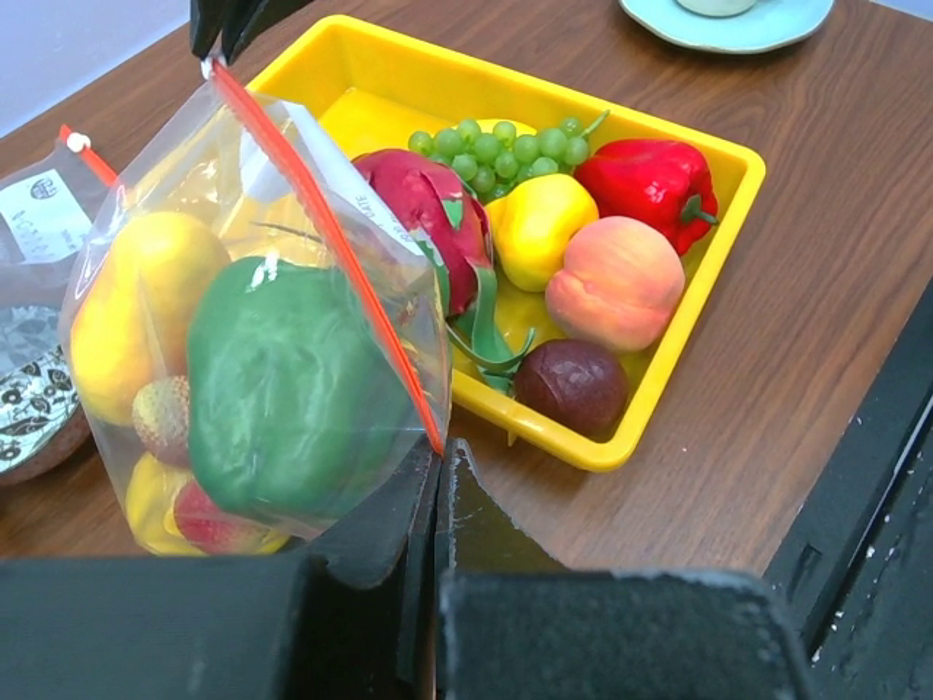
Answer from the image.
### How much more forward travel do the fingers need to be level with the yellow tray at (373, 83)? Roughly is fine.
About 43 centimetres

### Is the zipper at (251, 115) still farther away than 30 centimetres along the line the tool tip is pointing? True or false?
False

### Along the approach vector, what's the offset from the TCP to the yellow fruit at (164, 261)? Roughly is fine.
About 8 centimetres

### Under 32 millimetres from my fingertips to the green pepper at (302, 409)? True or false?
False

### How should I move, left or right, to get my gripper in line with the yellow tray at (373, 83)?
Left

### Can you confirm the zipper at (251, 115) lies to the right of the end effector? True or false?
False

